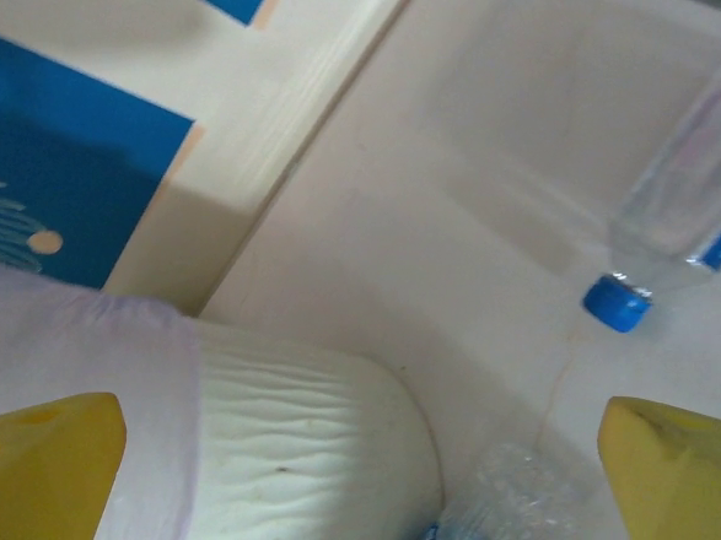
I want to know the distance between the gripper fingertips and the blue-capped bottle @ x=689, y=209. I need it in inches.
10.8 inches.
